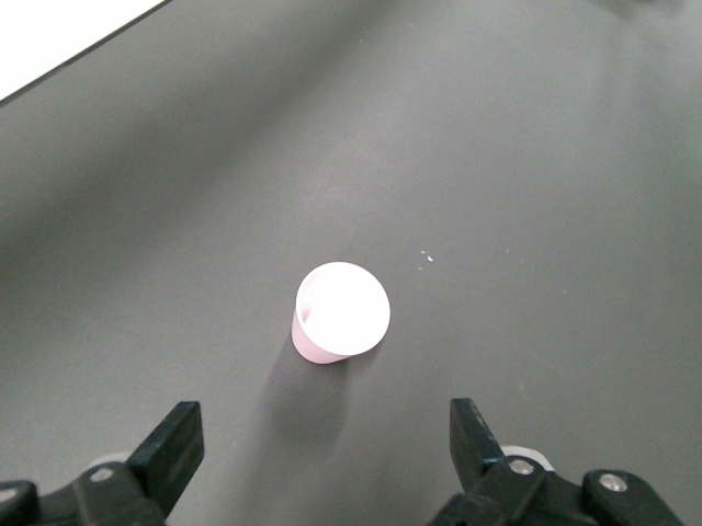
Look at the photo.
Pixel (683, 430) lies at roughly 0.488 m from the camera.
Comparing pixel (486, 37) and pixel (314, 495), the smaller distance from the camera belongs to pixel (314, 495).
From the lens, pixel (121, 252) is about 0.379 m away.
